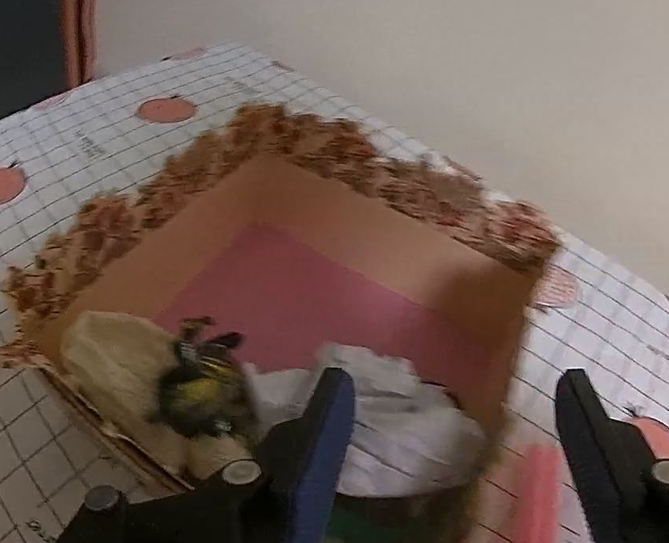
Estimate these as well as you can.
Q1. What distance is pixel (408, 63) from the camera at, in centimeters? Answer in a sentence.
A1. The camera is 57.7 cm from pixel (408, 63).

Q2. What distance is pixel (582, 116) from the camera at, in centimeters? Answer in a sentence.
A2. The camera is 45.3 cm from pixel (582, 116).

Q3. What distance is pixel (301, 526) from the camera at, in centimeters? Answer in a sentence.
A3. The camera is 7.3 cm from pixel (301, 526).

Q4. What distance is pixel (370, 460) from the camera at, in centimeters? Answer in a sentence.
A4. The camera is 19.5 cm from pixel (370, 460).

